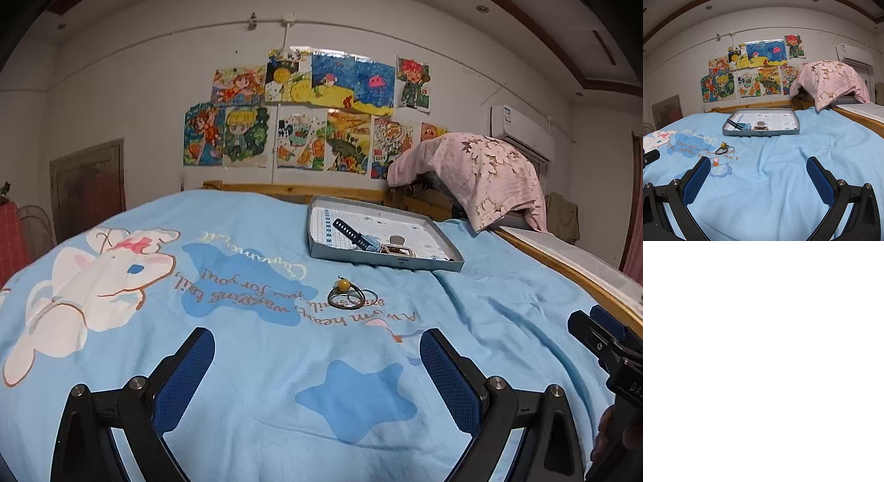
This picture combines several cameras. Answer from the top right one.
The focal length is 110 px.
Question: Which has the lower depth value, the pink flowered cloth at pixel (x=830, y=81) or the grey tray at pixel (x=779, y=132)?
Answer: the grey tray

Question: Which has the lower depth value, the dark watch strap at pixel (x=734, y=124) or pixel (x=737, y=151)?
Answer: pixel (x=737, y=151)

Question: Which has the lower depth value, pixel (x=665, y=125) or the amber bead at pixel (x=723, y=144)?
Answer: the amber bead at pixel (x=723, y=144)

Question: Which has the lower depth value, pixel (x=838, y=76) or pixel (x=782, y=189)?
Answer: pixel (x=782, y=189)

